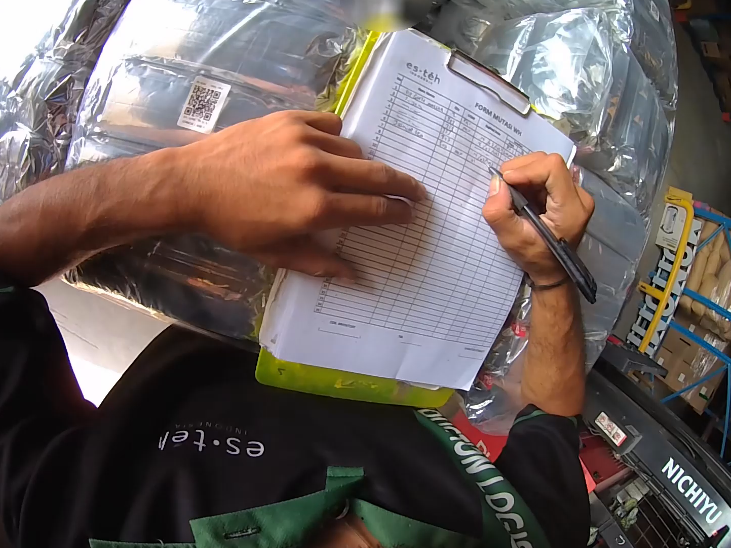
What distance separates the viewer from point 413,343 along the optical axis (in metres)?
0.28

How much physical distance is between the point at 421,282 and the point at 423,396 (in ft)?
0.49

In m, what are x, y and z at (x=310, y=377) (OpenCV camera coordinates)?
(-0.054, 0.102, 0.293)

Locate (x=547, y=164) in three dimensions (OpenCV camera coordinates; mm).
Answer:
(131, -79, 187)

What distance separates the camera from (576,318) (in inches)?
10.78

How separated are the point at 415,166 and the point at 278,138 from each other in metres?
0.11

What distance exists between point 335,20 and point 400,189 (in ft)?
0.48

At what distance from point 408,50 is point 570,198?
165 millimetres

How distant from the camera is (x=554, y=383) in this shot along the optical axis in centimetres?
29.6

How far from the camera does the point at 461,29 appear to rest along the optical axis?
44.3 cm

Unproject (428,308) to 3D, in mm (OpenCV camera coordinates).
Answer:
(56, 31, 274)

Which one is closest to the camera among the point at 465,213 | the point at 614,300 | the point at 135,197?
the point at 135,197

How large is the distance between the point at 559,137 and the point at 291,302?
0.30m

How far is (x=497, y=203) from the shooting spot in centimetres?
21.9

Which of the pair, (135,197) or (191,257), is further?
(191,257)

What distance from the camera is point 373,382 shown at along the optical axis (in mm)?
310

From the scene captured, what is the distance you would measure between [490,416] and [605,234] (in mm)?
305

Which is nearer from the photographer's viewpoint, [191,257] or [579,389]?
[191,257]

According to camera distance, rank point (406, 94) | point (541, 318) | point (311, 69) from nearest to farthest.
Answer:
point (311, 69), point (406, 94), point (541, 318)

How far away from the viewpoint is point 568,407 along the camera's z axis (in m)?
0.29

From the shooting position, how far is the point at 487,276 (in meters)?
0.28

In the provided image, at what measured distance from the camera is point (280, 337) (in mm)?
255

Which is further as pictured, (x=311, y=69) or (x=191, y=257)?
(x=191, y=257)
